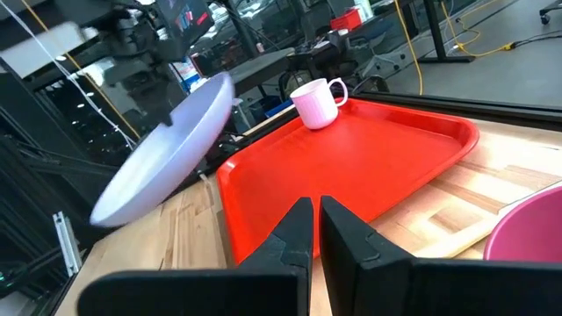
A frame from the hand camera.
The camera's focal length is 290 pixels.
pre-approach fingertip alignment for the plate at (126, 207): 7.0 inches left, then 3.8 inches down
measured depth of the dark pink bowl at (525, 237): 7.0 inches
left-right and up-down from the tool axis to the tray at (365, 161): 4.5 inches right, then 4.2 inches down
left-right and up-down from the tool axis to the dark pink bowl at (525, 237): 5.5 inches right, then 2.1 inches down
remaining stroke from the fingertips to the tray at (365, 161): 12.9 inches
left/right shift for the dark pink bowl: 5.5 inches right
